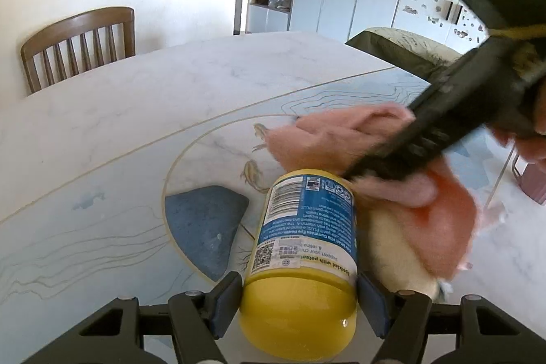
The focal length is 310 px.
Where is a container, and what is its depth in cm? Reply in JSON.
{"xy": [307, 235], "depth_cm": 14.6}
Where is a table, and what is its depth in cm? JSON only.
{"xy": [205, 231], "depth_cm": 22.9}
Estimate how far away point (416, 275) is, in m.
0.172
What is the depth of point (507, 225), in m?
0.286
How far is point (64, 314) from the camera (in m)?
0.157
